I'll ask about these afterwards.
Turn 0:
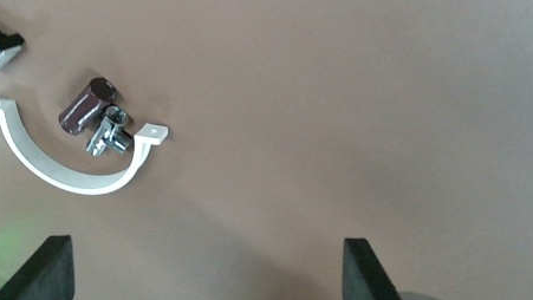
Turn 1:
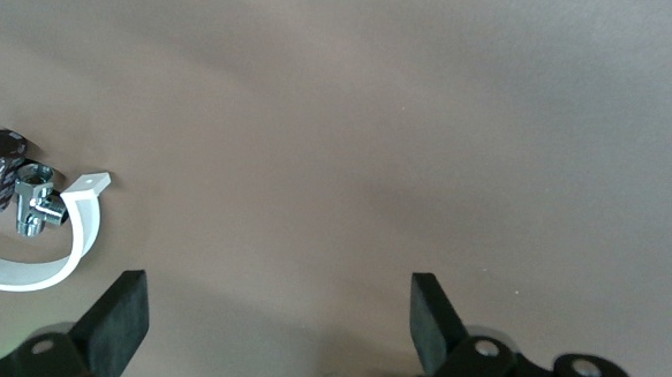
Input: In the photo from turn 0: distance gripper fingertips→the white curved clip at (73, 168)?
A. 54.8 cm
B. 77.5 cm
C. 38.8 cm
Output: C.
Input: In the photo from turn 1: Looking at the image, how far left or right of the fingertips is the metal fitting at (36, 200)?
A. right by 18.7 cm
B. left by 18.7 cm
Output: B.
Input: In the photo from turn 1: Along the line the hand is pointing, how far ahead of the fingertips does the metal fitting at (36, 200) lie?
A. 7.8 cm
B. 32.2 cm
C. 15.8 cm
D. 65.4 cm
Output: C.
